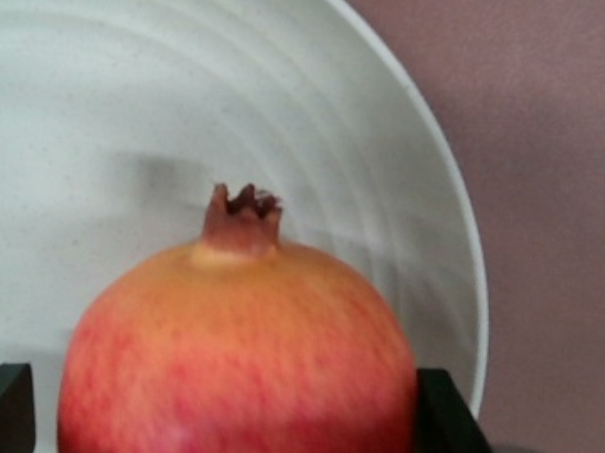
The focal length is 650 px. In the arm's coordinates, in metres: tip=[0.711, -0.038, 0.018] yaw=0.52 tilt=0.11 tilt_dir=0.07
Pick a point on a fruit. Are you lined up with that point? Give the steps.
Fruit: pixel (236, 399)
Where the gripper would land: (227, 356)
Gap right in the picture ~ 0.000 m
Gap up in the picture ~ 0.023 m (measured in the arm's xy plane; from this camera angle, the point appears below the landing spot)
Picture right, in the arm's axes = (cos(yaw), sin(yaw)) = (cos(0.52), sin(0.52)) = (0.868, 0.497)
Picture up, in the arm's axes = (-sin(yaw), cos(yaw)) = (-0.497, 0.868)
Move = gap right * picture right + gap up * picture up = 0.000 * (0.868, 0.497) + 0.023 * (-0.497, 0.868) = (-0.011, 0.020) m
Target = tip + move = (0.711, -0.038) + (-0.011, 0.020) = (0.700, -0.018) m
Length of the move = sqrt((-0.011)**2 + 0.020**2) = 0.023 m
Lined up (within 0.02 m)? 0.023 >= 0.02, so no
